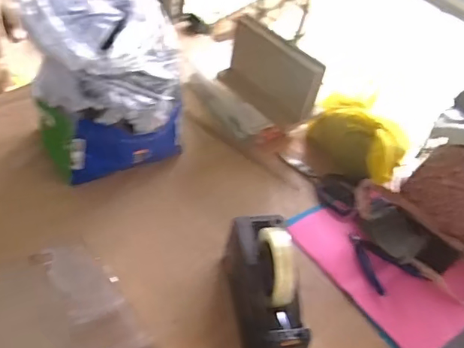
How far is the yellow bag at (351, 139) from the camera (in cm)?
87.6
